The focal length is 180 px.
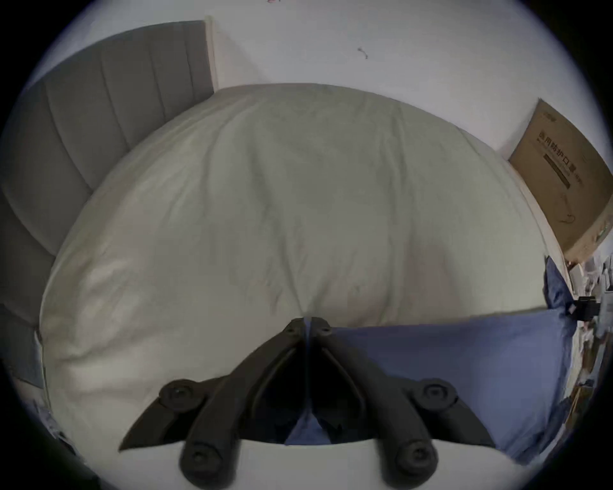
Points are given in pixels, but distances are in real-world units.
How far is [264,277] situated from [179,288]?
0.224 ft

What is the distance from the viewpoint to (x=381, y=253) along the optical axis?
13.7 centimetres

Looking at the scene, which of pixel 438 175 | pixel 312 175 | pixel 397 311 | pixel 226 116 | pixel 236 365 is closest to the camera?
pixel 236 365

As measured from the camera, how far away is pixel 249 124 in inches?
10.03

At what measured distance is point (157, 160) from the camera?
20.7 cm

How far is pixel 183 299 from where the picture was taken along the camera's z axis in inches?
4.31

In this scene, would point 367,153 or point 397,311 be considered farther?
point 367,153

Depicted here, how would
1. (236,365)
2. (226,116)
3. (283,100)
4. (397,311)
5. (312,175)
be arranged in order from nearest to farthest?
(236,365), (397,311), (312,175), (226,116), (283,100)

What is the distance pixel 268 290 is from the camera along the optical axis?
0.12 m

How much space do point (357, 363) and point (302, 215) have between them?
0.12 m

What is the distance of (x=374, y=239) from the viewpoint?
0.14 meters

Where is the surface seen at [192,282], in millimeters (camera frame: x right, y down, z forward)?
(-85, 28, 117)

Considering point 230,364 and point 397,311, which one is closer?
point 230,364

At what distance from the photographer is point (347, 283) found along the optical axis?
0.12 m

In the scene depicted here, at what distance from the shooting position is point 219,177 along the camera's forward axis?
0.18m

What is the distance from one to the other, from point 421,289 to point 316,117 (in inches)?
12.49

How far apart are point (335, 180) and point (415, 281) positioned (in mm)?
124

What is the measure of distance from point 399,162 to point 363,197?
0.356ft

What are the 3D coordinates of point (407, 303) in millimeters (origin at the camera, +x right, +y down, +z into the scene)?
(74, 42, 116)

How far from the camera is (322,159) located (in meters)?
0.20

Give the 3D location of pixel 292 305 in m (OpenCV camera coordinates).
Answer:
(-0.009, 0.039, 0.114)

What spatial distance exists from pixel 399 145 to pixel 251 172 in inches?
9.30

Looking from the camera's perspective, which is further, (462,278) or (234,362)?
(462,278)
